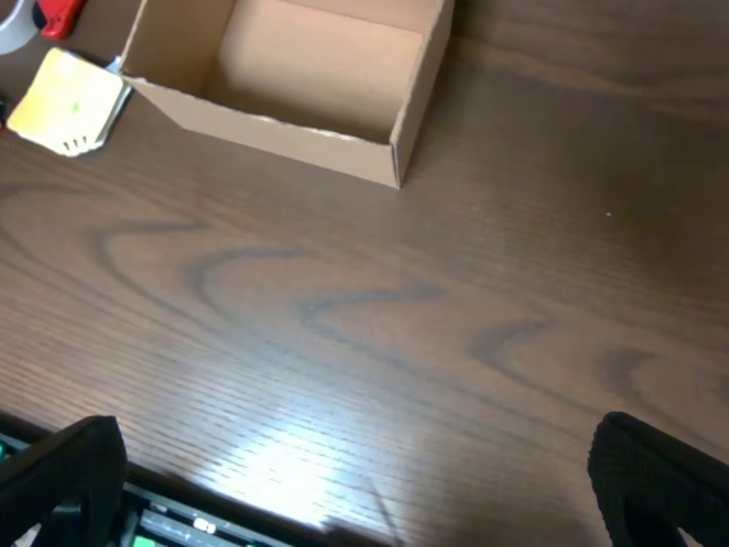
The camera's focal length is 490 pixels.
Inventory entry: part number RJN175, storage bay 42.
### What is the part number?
RJN175

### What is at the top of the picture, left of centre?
It is an open, empty cardboard box.

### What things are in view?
An open cardboard box, a pale yellow item, a red object, a wooden table and black gripper fingers.

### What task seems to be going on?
A gripper seems to be working over a table, perhaps to put things in or take things out of an open box.

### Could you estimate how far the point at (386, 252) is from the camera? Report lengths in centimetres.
38 cm.

